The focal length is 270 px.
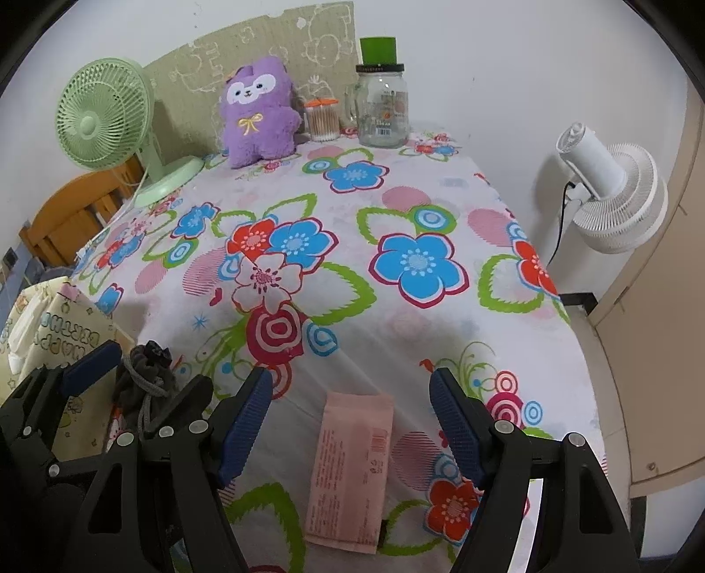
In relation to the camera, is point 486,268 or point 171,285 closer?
point 486,268

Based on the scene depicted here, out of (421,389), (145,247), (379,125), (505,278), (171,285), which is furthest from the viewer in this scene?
(379,125)

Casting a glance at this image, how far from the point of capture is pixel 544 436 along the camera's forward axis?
0.123 metres

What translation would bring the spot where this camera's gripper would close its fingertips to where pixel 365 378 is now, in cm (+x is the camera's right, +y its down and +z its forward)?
(0.8, 1.1, 3.5)

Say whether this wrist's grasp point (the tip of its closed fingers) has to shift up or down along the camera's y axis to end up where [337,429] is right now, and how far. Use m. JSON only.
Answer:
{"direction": "down", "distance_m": 0.034}

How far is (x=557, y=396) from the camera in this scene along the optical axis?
0.136m

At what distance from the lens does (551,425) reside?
12.6 centimetres

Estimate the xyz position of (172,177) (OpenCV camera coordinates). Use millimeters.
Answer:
(-337, -235, 393)

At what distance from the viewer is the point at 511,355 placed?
16.0 centimetres

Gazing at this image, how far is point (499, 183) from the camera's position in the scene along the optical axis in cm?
54.8

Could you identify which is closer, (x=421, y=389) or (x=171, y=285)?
(x=421, y=389)

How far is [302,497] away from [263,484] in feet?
0.081

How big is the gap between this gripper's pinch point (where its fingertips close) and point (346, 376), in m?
0.038

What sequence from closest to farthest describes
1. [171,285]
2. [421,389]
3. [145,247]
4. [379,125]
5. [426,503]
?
[426,503], [421,389], [171,285], [145,247], [379,125]

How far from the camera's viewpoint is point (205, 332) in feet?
0.643

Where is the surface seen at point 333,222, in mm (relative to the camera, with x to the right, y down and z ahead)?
(-17, -79, 262)

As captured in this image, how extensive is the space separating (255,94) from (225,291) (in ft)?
1.142

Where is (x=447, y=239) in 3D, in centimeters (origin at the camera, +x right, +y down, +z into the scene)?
(8.9, -5.8, 23.4)

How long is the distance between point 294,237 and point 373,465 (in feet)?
0.679

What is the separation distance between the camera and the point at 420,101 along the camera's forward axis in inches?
16.36

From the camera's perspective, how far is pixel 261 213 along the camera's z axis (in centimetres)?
28.9

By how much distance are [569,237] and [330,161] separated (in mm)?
812

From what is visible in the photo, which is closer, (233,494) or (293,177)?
(233,494)

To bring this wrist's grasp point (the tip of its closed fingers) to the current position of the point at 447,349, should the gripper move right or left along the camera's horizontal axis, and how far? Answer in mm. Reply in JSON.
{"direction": "right", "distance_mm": 63}

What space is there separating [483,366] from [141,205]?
58.7cm

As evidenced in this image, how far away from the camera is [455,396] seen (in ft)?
0.300

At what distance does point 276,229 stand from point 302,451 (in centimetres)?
21.1
